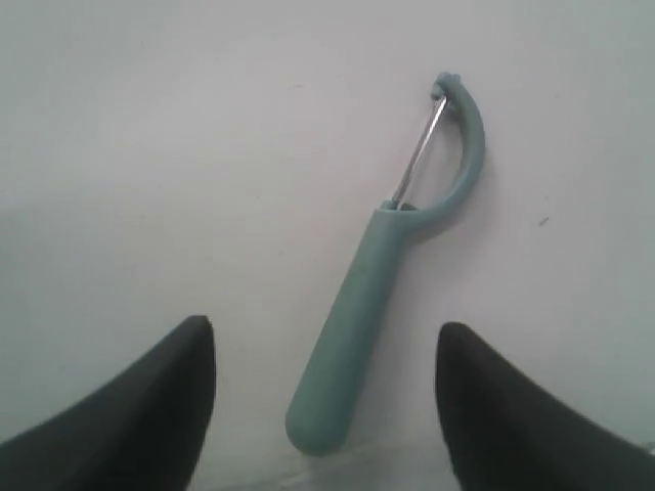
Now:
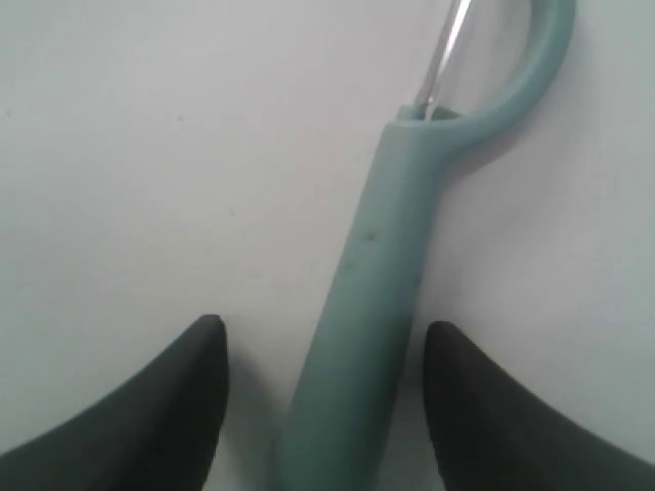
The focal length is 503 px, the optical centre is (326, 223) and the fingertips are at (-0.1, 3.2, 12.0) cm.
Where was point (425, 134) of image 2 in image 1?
[396, 218]
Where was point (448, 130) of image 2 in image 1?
[410, 217]
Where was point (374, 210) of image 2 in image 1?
[364, 252]
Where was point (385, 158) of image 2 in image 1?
[372, 226]
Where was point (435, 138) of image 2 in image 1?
[402, 220]
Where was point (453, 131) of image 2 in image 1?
[413, 217]
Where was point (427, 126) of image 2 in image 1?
[398, 213]
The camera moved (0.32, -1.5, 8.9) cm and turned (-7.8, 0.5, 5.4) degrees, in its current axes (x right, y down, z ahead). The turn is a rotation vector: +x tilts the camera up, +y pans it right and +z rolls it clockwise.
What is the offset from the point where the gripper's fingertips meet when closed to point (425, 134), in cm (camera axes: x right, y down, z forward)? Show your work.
Same point in image 1: (396, 218)
Lens distortion: small
Corrected for the turn = (396, 218) rotated by (7.8, -0.5, -5.4) degrees = (388, 143)
Shift in x = 388 − 425 = -37 px
Pixels from centre = 388 − 326 = 62 px
Depth = (focal length × move right − pixels from centre × move ahead) / shift = (503 × 0.32 − 62 × 8.9) / (-37) = (160.96 − 551.8) / (-37) = -390.84 / (-37) = 10.6 cm
Right of the camera = (x − centre x) × depth / focal length = (425 − 326) × 10.6 / 503 = 2.1 cm
Down from the camera = (y − centre y) × depth / focal length = (134 − 223) × 10.6 / 503 = -1.9 cm
Offset = (right, down, depth) − fingertips = (2.1, -1.9, 10.6) − (-0.1, 3.2, 12.0) = (2.2, -5.1, -1.4) cm
Between the fingers? no
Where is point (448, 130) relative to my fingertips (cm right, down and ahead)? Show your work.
Same point in image 1: (410, 217)
Lens distortion: small
Corrected for the turn = (410, 217) rotated by (7.8, -0.5, -5.4) degrees = (402, 140)
Shift in x = 402 − 448 = -46 px
Pixels from centre = 402 − 326 = 76 px
Depth = (focal length × move right − pixels from centre × move ahead) / shift = (503 × 0.32 − 76 × 8.9) / (-46) = (160.96 − 676.4) / (-46) = -515.44 / (-46) = 11.2 cm
Right of the camera = (x − centre x) × depth / focal length = (448 − 326) × 11.2 / 503 = 2.7 cm
Down from the camera = (y − centre y) × depth / focal length = (130 − 223) × 11.2 / 503 = -2.1 cm
Offset = (right, down, depth) − fingertips = (2.7, -2.1, 11.2) − (-0.1, 3.2, 12.0) = (2.8, -5.3, -0.8) cm
Between the fingers? no
